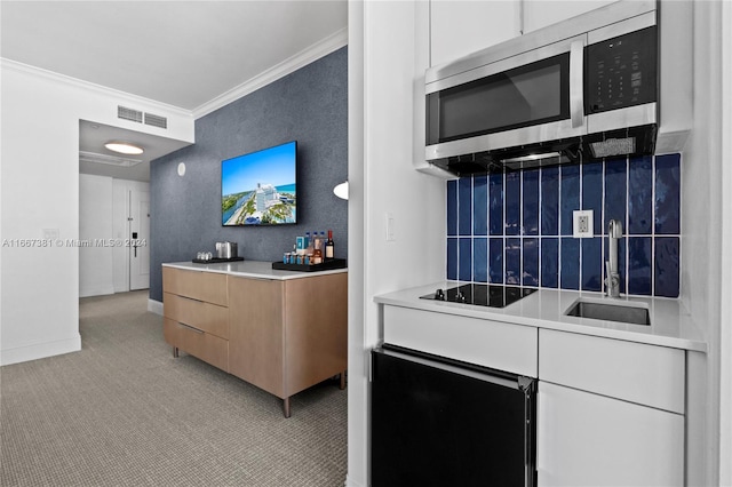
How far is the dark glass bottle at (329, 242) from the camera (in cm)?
265.2
